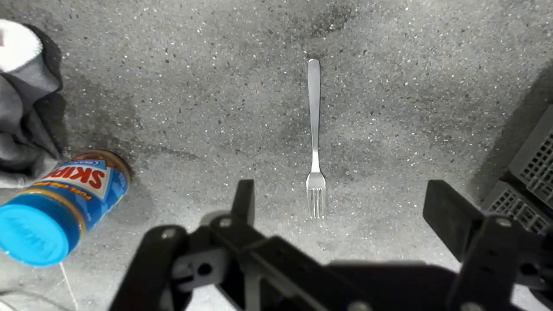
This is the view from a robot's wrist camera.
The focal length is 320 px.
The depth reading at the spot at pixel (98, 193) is 337 millimetres.
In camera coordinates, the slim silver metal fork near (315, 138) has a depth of 366 millimetres.
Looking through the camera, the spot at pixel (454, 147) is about 362 millimetres away.
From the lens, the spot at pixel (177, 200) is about 416 millimetres away.
